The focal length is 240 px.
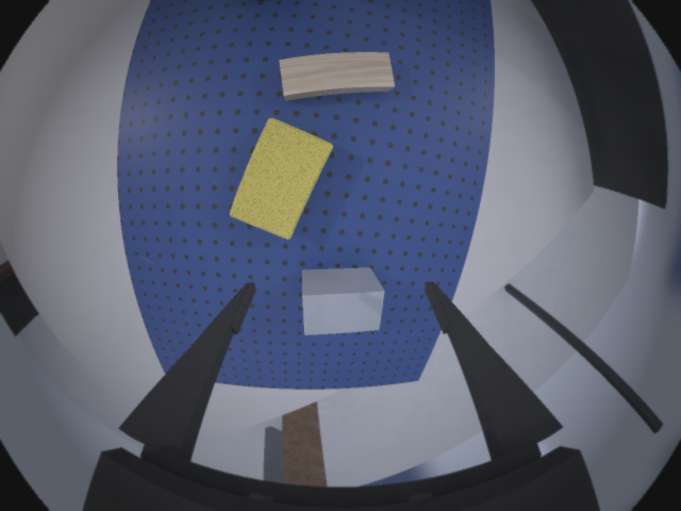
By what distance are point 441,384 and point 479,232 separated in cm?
208.8

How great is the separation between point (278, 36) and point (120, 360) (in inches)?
19.12

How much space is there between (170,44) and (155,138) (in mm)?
102

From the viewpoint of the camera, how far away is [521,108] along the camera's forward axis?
0.645ft

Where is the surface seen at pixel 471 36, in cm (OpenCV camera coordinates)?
(14.6, -24.4, 15.9)

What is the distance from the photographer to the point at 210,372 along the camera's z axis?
7.5 cm

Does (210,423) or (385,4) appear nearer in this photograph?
(385,4)

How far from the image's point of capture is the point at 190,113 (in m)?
0.16

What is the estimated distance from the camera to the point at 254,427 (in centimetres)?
170.9

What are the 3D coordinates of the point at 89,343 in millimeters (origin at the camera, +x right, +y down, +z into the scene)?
(-428, 150, 228)

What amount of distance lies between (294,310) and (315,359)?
81 millimetres

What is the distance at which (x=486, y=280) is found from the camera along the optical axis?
279mm

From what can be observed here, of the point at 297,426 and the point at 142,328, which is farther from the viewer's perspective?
the point at 297,426

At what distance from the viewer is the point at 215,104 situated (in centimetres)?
16.3

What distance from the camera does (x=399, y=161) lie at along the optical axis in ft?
0.68

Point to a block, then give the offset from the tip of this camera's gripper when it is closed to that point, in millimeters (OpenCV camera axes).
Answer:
[341, 300], offset (1, 20, 68)

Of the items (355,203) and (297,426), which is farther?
(297,426)

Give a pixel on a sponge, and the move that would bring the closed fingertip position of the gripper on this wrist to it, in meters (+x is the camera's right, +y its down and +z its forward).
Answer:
(280, 178), offset (-0.047, -0.077, 0.049)

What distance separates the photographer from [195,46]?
134 millimetres
